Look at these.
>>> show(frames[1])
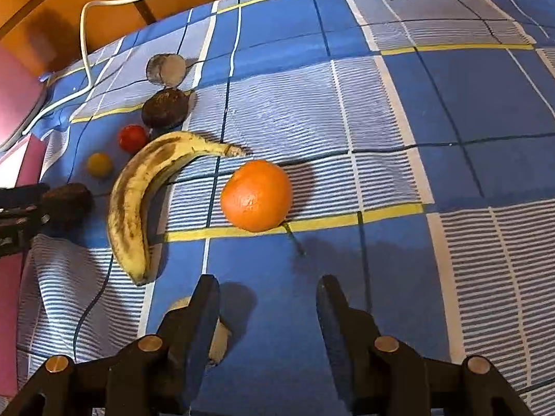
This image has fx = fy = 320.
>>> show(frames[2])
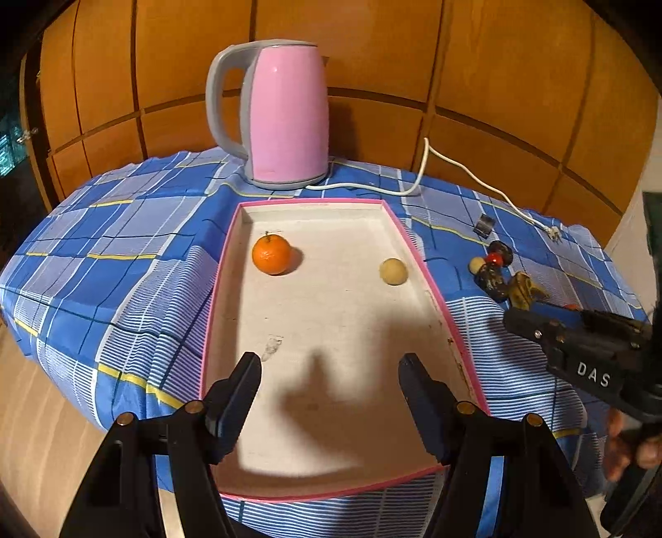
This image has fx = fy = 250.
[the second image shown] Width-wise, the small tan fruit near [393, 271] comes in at 1.2 in.
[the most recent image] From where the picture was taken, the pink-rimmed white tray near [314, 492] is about 4.3 in away.
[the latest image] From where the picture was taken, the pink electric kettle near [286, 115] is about 11.6 in away.
